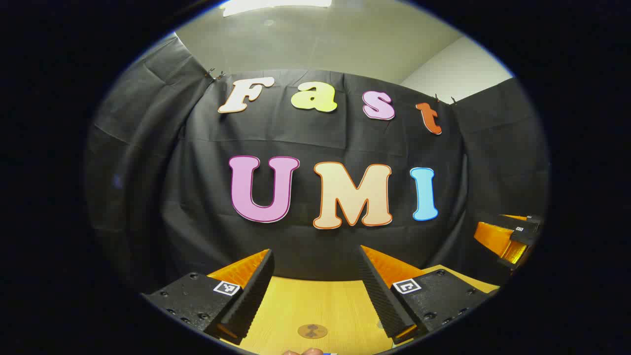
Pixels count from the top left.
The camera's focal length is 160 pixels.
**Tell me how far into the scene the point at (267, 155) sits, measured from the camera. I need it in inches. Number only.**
25

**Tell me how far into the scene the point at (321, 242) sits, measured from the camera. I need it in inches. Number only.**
24

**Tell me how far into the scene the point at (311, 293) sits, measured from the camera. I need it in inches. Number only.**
19

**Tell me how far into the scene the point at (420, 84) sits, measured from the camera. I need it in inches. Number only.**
51

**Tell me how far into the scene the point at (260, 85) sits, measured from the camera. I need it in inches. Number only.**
29

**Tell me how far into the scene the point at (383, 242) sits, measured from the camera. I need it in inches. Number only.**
24

